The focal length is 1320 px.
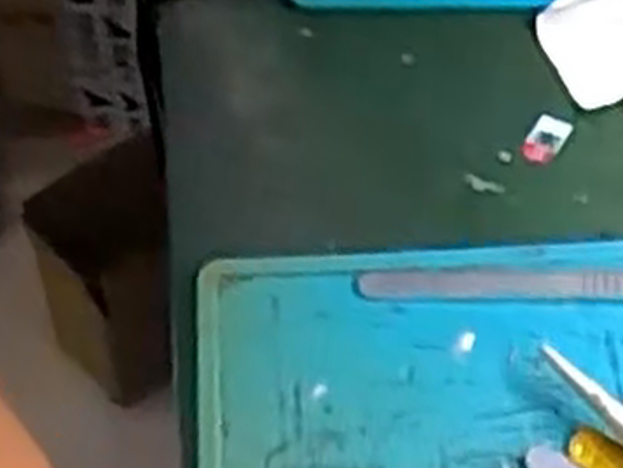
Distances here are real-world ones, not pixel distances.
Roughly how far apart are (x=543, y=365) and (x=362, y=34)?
145mm

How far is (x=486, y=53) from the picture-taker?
16.99 inches

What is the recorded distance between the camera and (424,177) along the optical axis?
15.82 inches

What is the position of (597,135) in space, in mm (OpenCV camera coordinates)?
(88, -30, 406)

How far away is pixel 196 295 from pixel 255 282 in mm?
17

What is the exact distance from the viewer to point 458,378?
344 mm

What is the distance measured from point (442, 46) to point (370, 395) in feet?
0.468

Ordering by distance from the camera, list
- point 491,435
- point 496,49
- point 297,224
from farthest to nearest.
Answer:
point 496,49 > point 297,224 > point 491,435

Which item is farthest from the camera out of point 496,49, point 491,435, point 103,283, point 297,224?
point 103,283

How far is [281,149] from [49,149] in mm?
1040

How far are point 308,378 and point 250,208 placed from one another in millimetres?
68

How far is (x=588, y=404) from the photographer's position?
13.01 inches

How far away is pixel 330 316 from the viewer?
0.358 metres

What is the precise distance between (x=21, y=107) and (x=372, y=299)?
1.093 metres

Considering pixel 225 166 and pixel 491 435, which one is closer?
pixel 491 435

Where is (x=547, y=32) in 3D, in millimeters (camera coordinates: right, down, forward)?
(78, -67, 435)

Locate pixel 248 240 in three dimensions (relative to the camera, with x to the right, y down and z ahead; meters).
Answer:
(-0.018, 0.002, 0.376)

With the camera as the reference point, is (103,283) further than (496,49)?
Yes

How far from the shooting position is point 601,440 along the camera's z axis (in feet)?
1.074

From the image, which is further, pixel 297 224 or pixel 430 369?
pixel 297 224

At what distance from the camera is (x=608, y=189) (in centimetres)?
39.5

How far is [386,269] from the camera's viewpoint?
365 mm

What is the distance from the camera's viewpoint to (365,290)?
36.1cm
